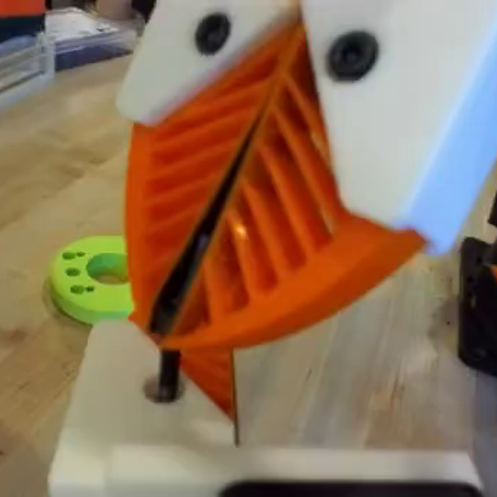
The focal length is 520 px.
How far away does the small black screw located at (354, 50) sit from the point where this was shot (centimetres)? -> 11.3
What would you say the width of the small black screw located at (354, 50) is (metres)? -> 0.011
